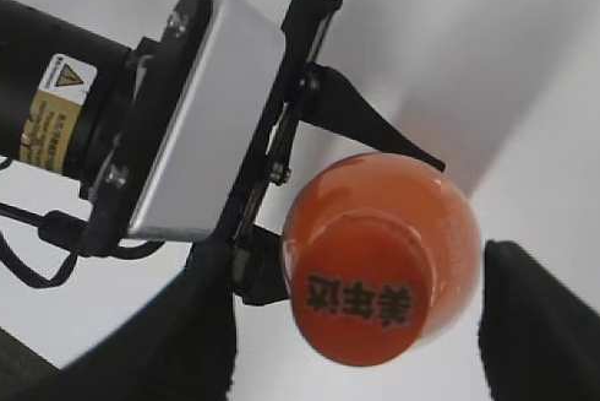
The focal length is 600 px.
- At what distance from the camera does the cap at pixel 356,294 appear, in cm? Digits only.
= 11.9
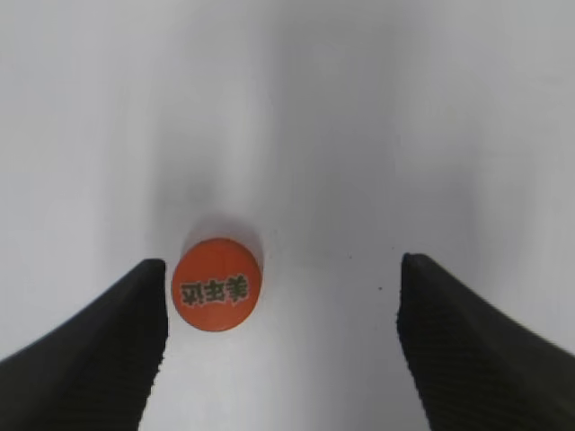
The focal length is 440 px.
- At what distance from the camera does the cap at pixel 216,284 appear, in cm? Digits only.
= 13.7
